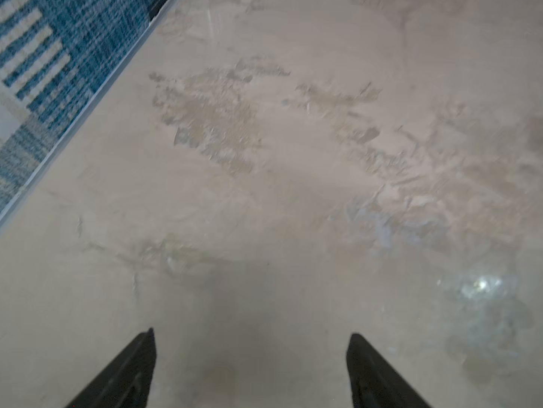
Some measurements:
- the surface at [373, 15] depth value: 282 mm
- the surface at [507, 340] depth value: 153 mm
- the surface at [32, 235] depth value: 168 mm
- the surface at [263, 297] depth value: 156 mm
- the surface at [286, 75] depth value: 241 mm
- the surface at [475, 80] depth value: 242 mm
